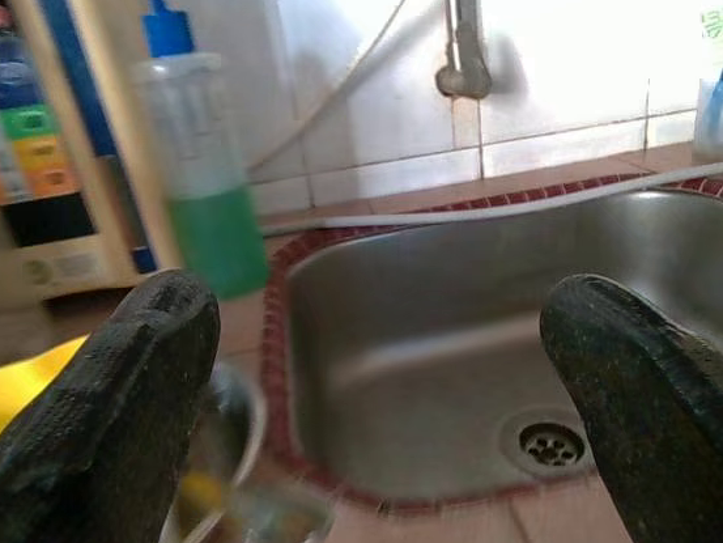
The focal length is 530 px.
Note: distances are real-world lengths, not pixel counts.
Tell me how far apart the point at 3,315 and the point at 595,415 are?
33.9 cm

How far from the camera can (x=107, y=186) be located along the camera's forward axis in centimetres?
35.1

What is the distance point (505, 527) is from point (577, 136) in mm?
493

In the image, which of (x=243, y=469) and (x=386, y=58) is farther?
(x=386, y=58)

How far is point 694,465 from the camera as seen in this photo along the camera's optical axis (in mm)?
66

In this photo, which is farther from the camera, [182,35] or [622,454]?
[182,35]

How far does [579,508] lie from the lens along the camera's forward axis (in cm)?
19.6

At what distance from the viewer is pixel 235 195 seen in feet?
1.215

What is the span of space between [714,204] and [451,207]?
22.7 centimetres

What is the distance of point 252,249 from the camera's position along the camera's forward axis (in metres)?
0.395

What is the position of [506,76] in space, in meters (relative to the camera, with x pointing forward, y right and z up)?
(0.545, 0.150, 0.201)

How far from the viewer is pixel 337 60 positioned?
51.1 cm

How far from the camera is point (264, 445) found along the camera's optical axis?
0.817 ft

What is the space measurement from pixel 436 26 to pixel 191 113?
28.8cm

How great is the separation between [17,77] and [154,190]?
10.3cm

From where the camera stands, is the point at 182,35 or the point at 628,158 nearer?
the point at 182,35

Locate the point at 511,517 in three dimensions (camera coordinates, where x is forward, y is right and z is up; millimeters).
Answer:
(197, 56, -91)

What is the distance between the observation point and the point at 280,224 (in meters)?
0.503

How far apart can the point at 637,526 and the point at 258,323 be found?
300 millimetres

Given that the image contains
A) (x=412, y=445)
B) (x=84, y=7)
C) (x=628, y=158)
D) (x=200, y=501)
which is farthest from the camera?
(x=628, y=158)

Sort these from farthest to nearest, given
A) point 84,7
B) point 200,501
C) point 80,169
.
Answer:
point 80,169
point 84,7
point 200,501

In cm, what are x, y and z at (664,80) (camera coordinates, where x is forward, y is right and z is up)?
(57.1, 32.8, 20.7)

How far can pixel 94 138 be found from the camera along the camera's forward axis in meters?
0.337
